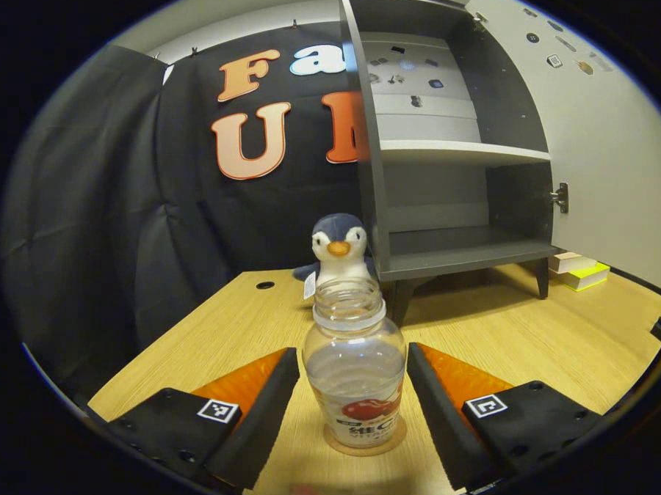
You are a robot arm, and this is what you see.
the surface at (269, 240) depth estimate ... 87.0 cm
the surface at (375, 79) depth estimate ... 52.0 cm
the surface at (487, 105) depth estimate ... 42.7 cm
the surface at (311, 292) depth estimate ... 45.1 cm
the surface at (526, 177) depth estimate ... 36.8 cm
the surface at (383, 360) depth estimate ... 11.7 cm
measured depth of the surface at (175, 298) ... 74.6 cm
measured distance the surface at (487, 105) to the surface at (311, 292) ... 71.9 cm
